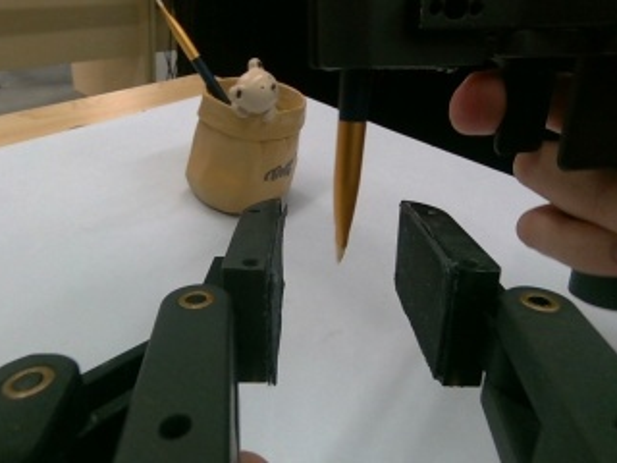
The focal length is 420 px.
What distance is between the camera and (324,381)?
0.684ft

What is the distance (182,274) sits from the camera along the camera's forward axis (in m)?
0.248

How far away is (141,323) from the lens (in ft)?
0.706

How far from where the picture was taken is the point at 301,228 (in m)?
0.309

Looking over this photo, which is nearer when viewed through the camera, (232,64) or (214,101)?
(214,101)

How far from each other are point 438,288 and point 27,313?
0.211 m

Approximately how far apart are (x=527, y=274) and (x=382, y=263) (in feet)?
0.368

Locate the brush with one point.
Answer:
[348,168]

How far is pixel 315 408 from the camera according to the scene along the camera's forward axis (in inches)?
7.69

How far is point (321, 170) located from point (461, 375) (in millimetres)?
315

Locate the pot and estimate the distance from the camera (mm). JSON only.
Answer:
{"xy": [241, 159], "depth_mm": 279}

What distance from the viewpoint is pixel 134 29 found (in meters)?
1.651

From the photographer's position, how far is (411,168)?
0.419 metres

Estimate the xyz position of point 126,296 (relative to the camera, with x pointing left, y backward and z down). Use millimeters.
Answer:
(100, -227, 36)

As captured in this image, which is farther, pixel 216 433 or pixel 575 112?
pixel 575 112

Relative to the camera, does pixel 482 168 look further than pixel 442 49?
Yes

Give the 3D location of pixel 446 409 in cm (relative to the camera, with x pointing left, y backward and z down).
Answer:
(-6.8, -20.9, 8.9)

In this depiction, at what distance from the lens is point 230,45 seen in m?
1.271

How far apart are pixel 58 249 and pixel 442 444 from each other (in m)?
0.235
